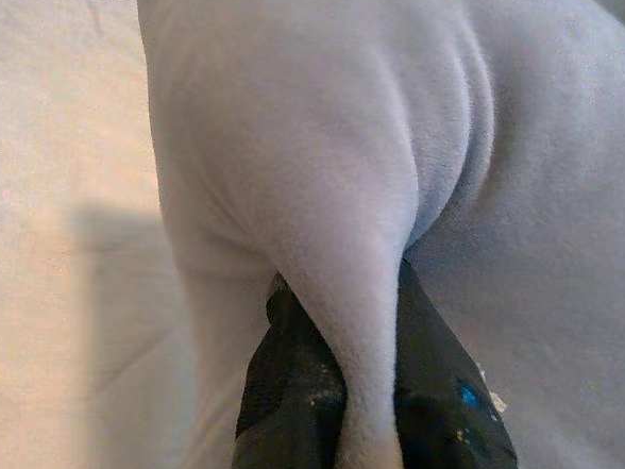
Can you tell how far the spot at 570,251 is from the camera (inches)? 3.7
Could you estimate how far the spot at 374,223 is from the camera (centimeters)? 6.3
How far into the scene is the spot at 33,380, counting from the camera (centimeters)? 25.4
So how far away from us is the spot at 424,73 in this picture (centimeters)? 7.7
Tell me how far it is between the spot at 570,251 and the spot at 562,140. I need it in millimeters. 24
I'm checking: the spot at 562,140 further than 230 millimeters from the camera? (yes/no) no
